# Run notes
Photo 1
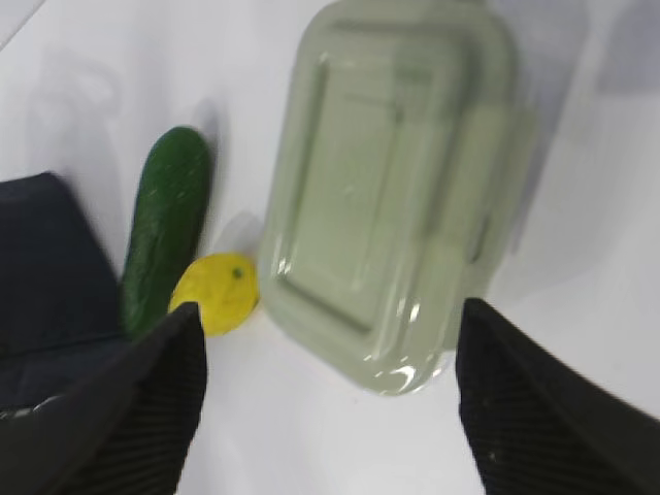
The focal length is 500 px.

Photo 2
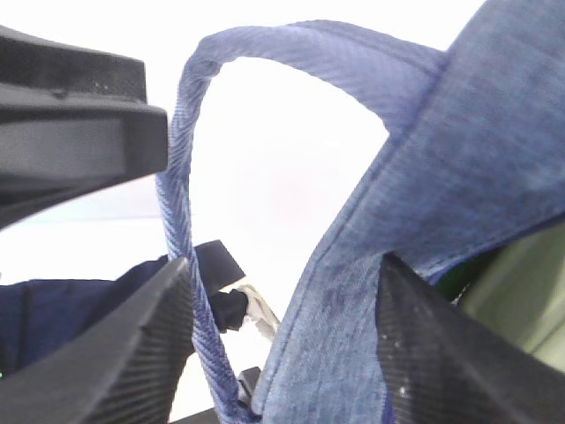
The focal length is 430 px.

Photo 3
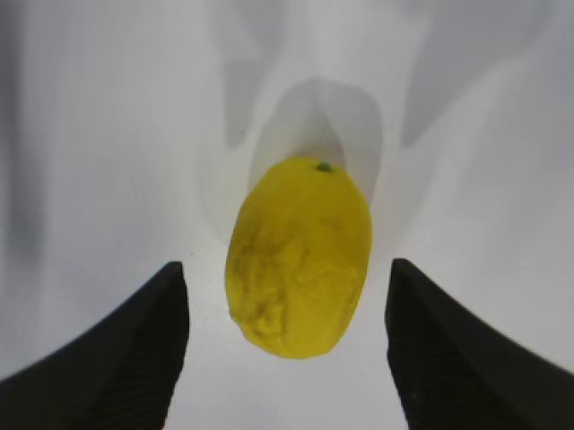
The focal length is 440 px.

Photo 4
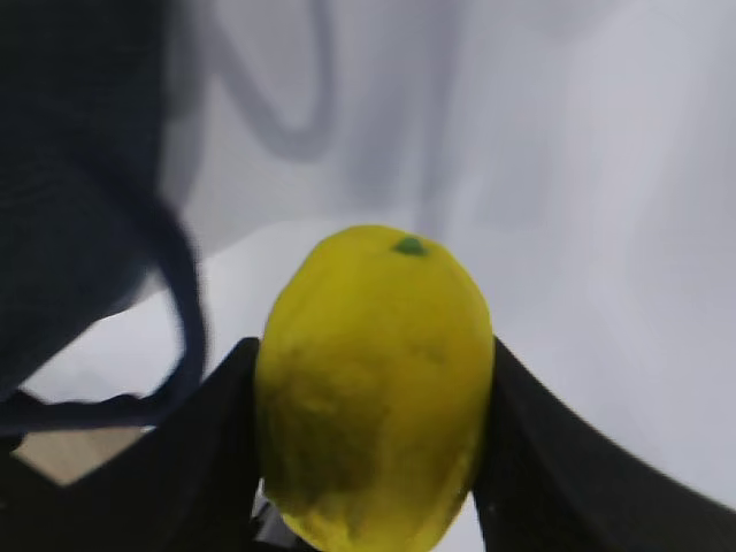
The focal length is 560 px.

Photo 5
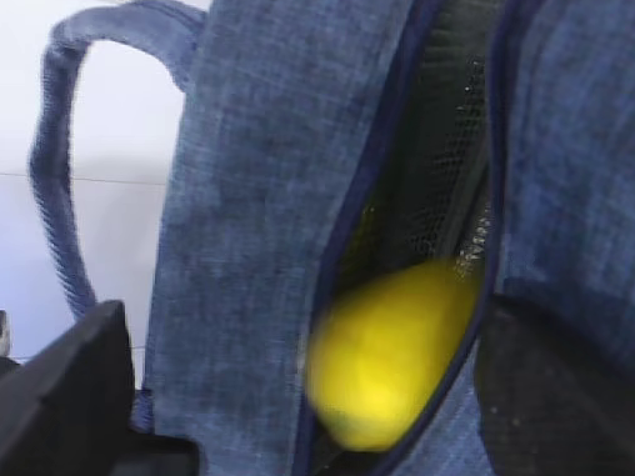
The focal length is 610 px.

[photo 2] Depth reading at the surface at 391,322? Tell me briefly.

The surface at 391,322 sits about 102 mm away.

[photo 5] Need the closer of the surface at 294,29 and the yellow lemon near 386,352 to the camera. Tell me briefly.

Closer: the surface at 294,29

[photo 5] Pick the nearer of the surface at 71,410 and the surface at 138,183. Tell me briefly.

Should be the surface at 71,410.

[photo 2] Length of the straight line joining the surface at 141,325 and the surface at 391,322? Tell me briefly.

It's about 56 mm.

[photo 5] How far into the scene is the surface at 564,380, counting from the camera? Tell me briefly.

Somewhere near 88 mm.

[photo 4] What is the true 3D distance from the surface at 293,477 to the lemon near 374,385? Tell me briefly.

Straight line: 26 mm.

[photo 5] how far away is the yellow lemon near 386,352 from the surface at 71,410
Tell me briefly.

roughly 62 mm

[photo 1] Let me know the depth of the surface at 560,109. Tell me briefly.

The depth is 196 mm.

